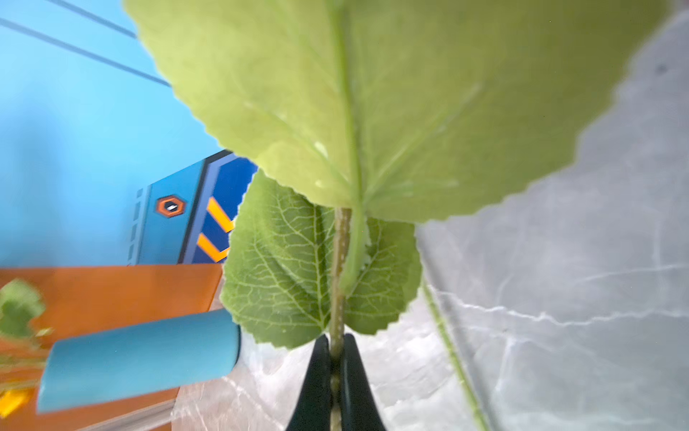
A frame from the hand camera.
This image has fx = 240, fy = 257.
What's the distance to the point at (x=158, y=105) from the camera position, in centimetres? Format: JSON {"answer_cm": 33}
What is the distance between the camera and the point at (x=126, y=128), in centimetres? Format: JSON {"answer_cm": 33}
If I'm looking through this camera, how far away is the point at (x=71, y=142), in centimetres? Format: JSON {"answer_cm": 31}
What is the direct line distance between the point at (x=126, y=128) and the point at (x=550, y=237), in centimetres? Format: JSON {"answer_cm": 46}
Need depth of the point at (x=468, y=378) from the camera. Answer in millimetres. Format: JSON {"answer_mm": 144}
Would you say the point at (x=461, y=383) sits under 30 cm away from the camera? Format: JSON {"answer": true}
